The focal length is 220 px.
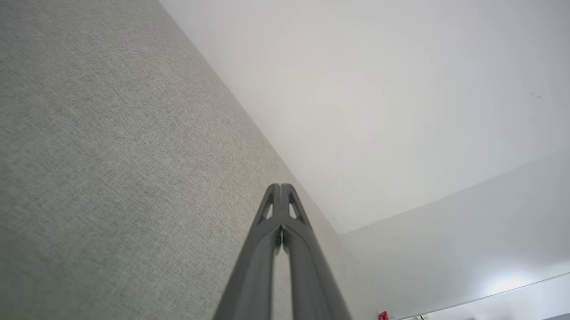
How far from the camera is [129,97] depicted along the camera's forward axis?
8.27 inches

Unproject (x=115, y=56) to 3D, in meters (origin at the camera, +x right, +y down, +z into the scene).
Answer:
(-0.177, -0.100, 0.221)

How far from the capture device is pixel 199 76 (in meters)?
0.349

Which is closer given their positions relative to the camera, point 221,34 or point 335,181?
point 221,34

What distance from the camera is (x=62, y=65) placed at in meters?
0.169

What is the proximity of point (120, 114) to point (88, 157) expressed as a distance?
0.053 m

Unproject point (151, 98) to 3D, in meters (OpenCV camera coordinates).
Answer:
(-0.146, -0.059, 0.234)

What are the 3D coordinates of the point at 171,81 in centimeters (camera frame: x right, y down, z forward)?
(-14.6, -9.1, 27.7)

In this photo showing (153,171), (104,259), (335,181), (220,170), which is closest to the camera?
(104,259)

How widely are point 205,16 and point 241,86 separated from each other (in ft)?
0.583

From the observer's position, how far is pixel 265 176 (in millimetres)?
357

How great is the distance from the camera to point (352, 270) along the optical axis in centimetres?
52.4

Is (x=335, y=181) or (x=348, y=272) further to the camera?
(x=335, y=181)

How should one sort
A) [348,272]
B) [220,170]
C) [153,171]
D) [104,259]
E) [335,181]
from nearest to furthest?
1. [104,259]
2. [153,171]
3. [220,170]
4. [348,272]
5. [335,181]

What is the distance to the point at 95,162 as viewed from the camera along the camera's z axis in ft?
0.516

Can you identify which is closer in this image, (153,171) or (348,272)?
(153,171)

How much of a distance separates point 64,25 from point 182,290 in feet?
0.850

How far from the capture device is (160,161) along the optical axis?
205 mm

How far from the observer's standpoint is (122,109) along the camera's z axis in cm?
19.7

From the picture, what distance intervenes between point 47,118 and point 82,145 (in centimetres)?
2.7

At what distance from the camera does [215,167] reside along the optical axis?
10.38 inches

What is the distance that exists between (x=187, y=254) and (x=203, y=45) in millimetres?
508

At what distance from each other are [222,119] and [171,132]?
0.110 metres
